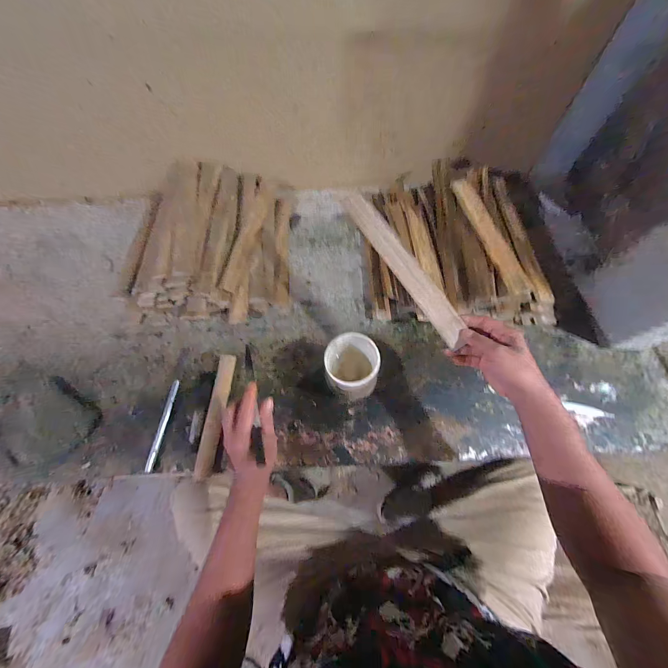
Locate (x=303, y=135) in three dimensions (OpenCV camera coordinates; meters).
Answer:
(-0.078, -0.503, 0.726)

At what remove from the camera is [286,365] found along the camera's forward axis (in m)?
0.61

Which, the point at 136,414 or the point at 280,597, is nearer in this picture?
the point at 280,597

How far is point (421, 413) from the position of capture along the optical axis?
568 mm

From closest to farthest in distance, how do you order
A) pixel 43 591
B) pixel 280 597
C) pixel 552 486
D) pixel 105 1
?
pixel 552 486
pixel 280 597
pixel 105 1
pixel 43 591

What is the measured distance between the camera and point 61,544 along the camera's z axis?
89.6 cm

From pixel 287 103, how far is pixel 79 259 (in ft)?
2.13

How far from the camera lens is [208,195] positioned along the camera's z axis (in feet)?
2.33

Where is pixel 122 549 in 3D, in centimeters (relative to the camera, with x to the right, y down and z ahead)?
(-65.3, 66.6, 88.9)

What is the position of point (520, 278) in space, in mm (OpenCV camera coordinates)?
(353, -105, 542)

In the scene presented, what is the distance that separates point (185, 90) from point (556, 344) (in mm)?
1007

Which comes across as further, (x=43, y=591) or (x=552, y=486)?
(x=43, y=591)

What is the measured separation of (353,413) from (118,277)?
2.185ft

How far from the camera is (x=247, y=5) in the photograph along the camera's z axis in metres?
0.56

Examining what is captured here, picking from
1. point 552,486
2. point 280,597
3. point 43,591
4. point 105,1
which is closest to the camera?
point 552,486

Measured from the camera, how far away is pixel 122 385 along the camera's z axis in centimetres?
58.3

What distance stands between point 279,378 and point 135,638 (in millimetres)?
900

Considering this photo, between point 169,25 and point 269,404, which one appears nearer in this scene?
point 269,404

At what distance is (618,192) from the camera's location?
2.186 ft

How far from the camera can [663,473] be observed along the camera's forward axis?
0.84m

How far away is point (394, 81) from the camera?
0.67 metres

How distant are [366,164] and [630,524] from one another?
0.86 metres

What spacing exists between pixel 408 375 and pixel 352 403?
135 mm
